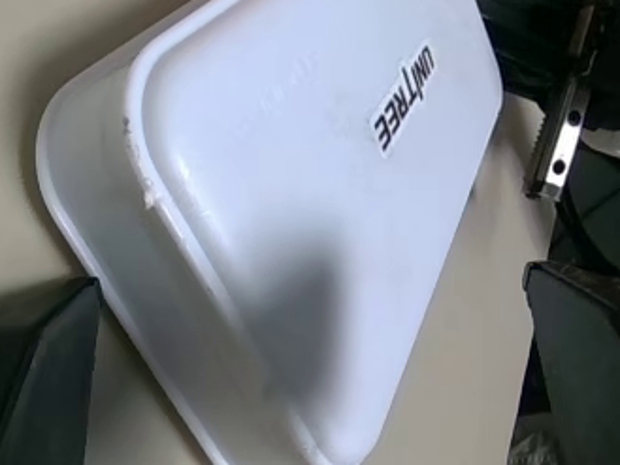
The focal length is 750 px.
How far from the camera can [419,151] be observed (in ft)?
0.693

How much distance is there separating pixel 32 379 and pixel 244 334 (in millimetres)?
47

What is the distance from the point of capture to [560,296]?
0.379 ft

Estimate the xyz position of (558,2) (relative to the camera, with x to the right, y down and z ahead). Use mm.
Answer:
(107, -99, 336)

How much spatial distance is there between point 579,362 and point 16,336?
0.078 meters

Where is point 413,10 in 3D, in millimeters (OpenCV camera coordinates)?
(30, -65, 224)

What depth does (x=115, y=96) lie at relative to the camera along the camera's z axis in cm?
11.7

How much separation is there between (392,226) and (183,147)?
0.080 metres

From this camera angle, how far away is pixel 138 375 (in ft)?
0.485

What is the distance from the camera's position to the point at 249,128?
0.449 ft

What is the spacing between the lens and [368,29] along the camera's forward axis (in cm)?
19.2

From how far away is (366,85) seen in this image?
0.609 ft

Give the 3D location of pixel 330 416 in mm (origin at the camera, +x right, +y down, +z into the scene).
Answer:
(4, 37, 148)

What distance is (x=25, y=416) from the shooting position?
85 mm

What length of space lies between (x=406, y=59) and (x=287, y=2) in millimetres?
63

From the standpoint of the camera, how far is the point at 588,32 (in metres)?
0.328
